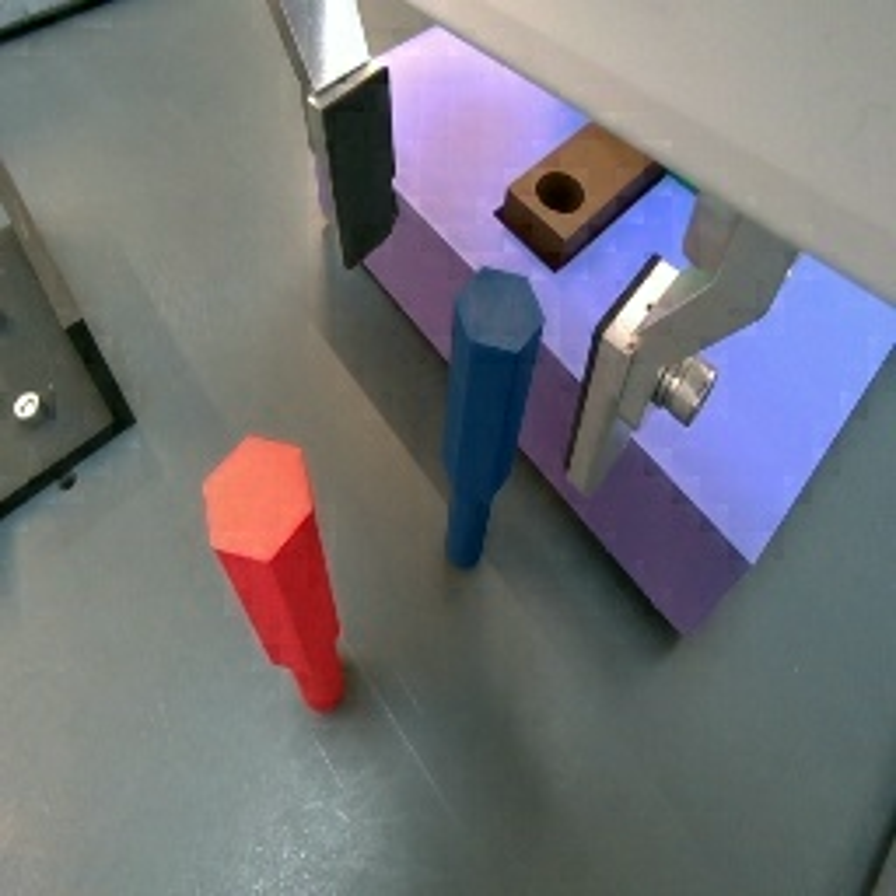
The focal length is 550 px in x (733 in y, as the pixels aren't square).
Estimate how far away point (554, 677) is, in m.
0.197
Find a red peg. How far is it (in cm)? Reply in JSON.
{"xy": [260, 502], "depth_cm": 10.8}
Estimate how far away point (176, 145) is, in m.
0.315
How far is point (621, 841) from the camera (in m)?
0.175
